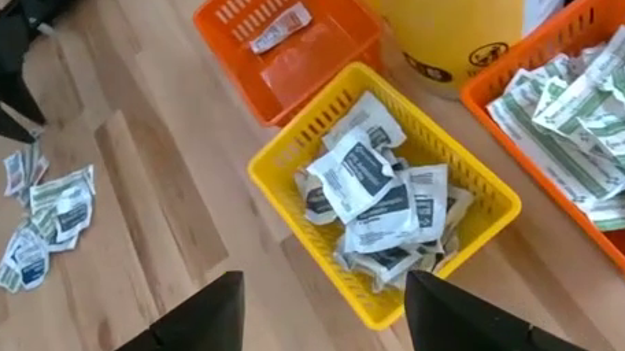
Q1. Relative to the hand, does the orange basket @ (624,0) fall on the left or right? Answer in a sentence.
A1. Horizontally, the orange basket @ (624,0) is offset from the gripper to the right.

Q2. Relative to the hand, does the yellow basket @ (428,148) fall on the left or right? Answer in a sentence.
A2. Horizontally, the yellow basket @ (428,148) is offset from the gripper to the right.

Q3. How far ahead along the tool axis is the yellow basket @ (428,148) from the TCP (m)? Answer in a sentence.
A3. The approach-axis offset between the TCP and the yellow basket @ (428,148) is 0.204 m.

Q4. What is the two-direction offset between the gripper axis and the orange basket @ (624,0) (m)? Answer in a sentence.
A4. To center the orange basket @ (624,0) on the tool axis, the gripper moves 0.186 m right and 0.081 m up.

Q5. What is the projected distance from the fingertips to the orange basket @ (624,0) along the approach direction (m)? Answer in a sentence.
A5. Along where the gripper points, the separation between its tips and the orange basket @ (624,0) is 0.189 m.

